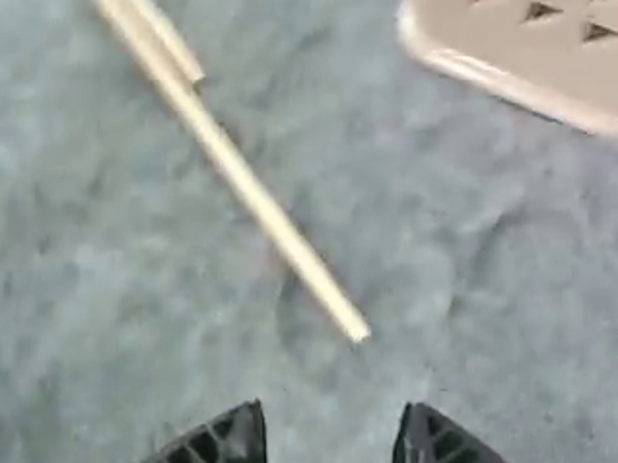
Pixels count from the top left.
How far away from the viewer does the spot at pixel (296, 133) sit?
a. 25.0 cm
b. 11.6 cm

a.

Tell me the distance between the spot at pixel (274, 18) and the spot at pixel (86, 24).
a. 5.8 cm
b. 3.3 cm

a.

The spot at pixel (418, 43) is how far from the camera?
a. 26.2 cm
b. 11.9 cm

a.

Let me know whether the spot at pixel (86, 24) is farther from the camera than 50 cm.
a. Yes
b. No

b.

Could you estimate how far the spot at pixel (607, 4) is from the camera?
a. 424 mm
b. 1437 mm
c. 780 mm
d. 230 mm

d.

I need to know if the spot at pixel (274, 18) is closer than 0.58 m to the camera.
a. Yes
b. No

a.

